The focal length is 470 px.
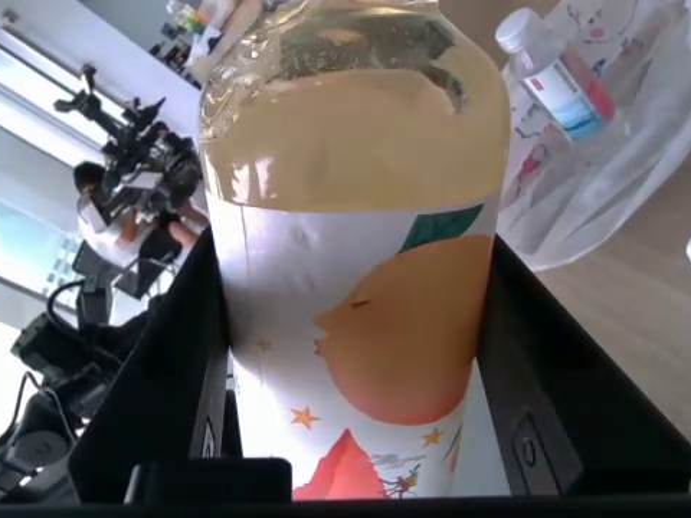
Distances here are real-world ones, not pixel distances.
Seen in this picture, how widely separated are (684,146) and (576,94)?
0.106m

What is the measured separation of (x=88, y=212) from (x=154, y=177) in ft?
0.922

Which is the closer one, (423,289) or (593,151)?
(423,289)

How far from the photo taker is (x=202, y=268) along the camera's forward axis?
99 millimetres

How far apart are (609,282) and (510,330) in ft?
1.470

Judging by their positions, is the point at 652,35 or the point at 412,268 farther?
the point at 652,35

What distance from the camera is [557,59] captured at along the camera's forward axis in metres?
0.466

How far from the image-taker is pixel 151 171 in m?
1.803

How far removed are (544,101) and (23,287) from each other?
4667 millimetres

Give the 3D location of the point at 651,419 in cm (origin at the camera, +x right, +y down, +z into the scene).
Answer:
(4.4, 2.3, 7.3)

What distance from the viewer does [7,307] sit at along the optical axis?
374.3 cm

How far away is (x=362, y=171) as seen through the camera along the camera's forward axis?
8.0cm

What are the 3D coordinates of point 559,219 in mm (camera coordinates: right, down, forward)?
(235, -44, 542)

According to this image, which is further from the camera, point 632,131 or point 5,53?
point 5,53

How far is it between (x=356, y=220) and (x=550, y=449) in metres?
0.046

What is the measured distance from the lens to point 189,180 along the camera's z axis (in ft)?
5.935

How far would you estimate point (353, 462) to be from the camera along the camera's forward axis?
10.6 centimetres

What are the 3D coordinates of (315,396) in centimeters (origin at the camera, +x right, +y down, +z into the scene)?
(-0.6, 2.8, 9.6)

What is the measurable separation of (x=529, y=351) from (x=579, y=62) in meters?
0.489

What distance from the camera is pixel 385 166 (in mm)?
81

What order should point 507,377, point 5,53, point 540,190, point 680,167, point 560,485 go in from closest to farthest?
point 560,485
point 507,377
point 680,167
point 540,190
point 5,53

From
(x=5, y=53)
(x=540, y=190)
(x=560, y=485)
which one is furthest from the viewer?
(x=5, y=53)

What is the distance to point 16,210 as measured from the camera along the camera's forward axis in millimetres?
4176
